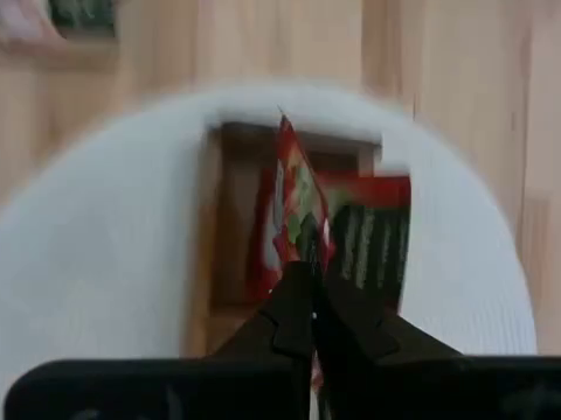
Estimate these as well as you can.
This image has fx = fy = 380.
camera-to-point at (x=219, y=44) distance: 8.1 inches
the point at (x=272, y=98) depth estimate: 8.4 inches
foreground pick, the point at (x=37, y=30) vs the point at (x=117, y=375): The point at (x=117, y=375)
